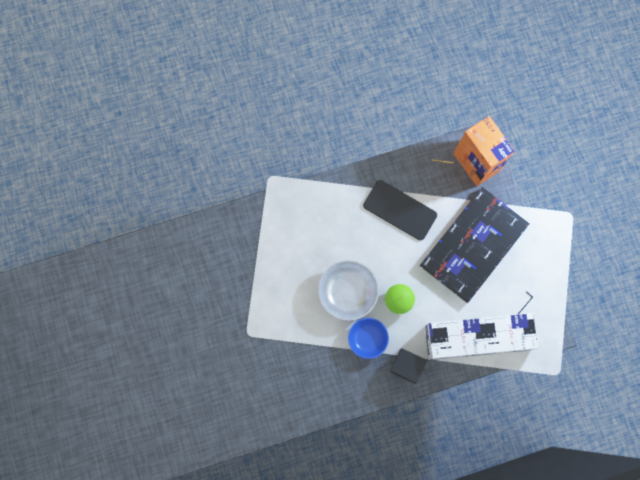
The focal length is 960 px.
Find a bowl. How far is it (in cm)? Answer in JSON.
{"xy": [348, 290], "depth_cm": 207.4}
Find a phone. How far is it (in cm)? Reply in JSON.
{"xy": [400, 210], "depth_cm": 210.1}
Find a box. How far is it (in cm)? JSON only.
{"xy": [483, 151], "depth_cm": 196.0}
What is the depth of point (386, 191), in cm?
210.9
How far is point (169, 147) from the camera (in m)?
2.76
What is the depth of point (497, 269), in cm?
208.8
